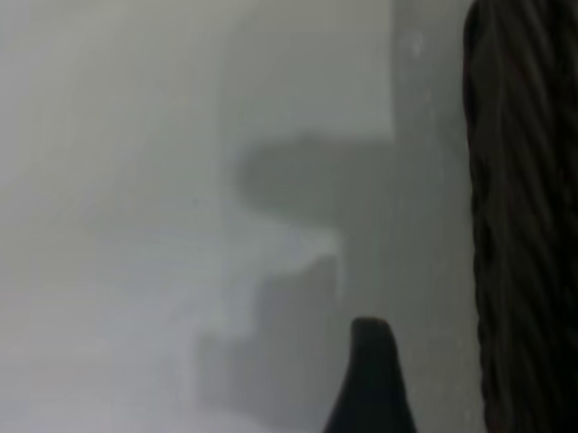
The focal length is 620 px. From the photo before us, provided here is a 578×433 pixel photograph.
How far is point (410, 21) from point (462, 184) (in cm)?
6.5

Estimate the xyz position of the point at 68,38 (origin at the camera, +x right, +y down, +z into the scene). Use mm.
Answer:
(-87, -71, 250)

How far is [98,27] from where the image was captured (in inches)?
9.82

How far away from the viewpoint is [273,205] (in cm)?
24.1

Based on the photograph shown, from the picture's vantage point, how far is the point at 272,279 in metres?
0.239

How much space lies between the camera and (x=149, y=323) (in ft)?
0.796

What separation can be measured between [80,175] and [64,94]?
0.033 metres

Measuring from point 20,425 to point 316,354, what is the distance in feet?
0.388

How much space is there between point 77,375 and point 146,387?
0.028 m

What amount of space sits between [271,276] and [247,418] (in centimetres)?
5.4

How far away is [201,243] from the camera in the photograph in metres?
0.242

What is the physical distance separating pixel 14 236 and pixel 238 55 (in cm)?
11.3

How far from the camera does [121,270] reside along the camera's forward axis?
0.245 metres

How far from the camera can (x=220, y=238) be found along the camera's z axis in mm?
242

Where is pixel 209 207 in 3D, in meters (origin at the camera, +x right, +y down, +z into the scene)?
(-0.031, -0.003, 0.243)

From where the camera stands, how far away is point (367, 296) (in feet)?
0.775

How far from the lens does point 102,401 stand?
9.57 inches

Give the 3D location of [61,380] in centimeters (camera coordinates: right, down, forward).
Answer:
(-8.8, 6.4, 24.5)
